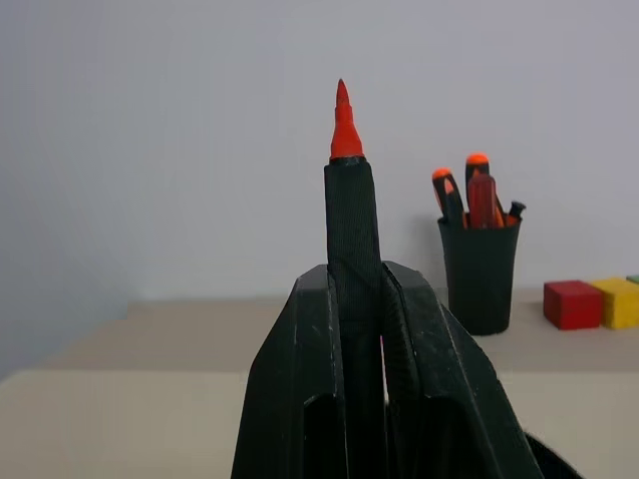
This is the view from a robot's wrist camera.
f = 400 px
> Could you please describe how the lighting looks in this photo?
The lighting is fairly dim and even, leaving the dark objects in the foreground with little visible detail.
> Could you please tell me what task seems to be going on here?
The gripper seems to be picking up or moving an item above a table, though the final goal isn't clear.
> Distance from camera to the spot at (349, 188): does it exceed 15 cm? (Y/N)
N.
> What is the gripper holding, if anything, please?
A slim black item with a pointed red-orange tip
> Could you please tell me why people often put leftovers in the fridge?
Keeping leftovers cold slows the growth of bacteria, so the food stays safe to eat for longer.
